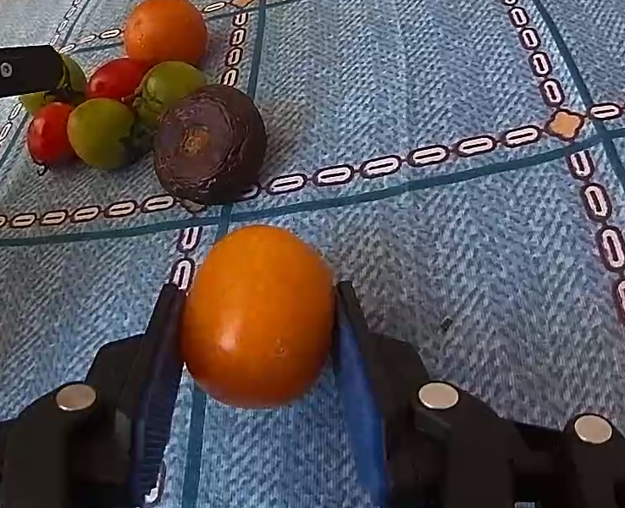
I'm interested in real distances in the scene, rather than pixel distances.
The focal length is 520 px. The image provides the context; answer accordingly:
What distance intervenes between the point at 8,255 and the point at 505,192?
0.180 meters

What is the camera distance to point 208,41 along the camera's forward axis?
0.763 feet

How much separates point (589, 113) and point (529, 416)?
100mm

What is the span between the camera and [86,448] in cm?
7.0

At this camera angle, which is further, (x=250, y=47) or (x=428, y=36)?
(x=250, y=47)

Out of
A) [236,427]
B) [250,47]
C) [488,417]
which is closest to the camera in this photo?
[488,417]

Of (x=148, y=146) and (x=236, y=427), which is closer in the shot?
(x=236, y=427)

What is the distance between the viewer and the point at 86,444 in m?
0.071

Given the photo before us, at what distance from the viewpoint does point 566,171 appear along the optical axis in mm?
145

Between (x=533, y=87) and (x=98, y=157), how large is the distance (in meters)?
0.162

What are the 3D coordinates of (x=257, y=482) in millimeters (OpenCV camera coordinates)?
(-12, 57, 121)

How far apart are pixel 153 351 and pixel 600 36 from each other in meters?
0.191

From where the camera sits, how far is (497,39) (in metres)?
0.185

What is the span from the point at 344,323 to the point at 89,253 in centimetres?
11.0

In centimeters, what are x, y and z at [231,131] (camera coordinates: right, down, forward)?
(-2.6, -3.9, 16.1)

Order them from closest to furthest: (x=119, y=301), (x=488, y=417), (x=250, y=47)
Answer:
(x=488, y=417), (x=119, y=301), (x=250, y=47)

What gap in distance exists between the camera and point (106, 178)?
194mm

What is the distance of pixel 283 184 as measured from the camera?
17.2cm

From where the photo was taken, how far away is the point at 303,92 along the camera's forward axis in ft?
0.643

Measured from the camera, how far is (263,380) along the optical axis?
0.335 ft

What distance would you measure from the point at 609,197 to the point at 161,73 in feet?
0.526

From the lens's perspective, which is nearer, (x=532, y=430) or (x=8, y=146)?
(x=532, y=430)

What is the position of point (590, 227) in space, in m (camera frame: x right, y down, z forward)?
(0.078, -0.005, 0.132)
